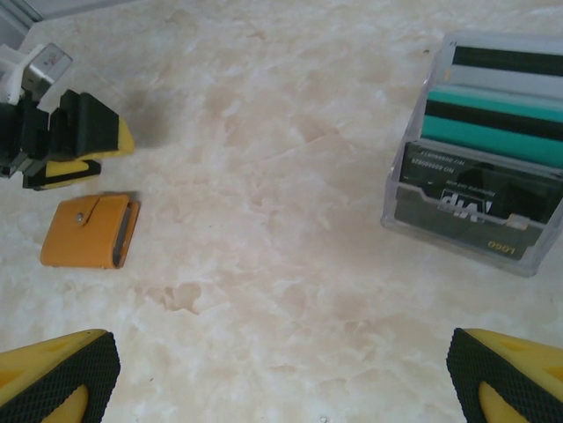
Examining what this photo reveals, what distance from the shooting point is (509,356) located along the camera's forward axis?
7.2 cm

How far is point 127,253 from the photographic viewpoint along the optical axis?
355 mm

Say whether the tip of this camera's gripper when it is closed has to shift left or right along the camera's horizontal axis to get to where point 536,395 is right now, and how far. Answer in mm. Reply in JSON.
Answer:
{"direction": "right", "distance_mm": 46}

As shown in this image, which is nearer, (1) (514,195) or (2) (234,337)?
(1) (514,195)

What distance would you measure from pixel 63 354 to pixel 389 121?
294 millimetres

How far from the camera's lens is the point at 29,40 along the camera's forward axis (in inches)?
24.66

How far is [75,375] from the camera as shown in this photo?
0.254 ft

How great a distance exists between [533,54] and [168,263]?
1.056 feet

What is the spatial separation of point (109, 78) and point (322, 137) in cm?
34.8

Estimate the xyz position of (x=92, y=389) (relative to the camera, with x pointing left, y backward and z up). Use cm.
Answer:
(4.6, -8.4, -4.3)

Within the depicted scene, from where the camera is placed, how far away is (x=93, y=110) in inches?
12.18

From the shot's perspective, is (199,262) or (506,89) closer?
(506,89)

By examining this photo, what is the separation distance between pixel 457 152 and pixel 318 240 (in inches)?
4.85

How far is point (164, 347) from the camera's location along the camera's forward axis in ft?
0.984

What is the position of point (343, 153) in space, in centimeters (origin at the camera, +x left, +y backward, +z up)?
(-5.5, -31.0, 5.5)

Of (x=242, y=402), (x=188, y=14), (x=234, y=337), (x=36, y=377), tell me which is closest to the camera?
(x=36, y=377)

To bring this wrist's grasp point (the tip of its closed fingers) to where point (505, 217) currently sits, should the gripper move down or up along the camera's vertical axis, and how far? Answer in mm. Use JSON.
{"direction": "up", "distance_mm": 34}

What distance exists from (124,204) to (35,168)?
8.2 cm

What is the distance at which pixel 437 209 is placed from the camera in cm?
23.6

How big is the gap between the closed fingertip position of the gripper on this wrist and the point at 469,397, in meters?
0.048

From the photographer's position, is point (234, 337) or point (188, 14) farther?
point (188, 14)

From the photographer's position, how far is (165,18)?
19.48 inches

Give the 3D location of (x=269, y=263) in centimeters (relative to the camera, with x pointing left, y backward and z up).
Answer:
(1.0, -29.6, -4.1)

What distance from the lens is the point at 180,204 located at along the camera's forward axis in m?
0.355

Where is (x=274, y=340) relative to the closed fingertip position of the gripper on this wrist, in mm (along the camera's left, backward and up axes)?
(6, -176, -62)

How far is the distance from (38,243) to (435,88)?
1.470ft

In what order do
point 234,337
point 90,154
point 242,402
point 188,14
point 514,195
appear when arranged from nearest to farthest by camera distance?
point 514,195
point 242,402
point 234,337
point 90,154
point 188,14
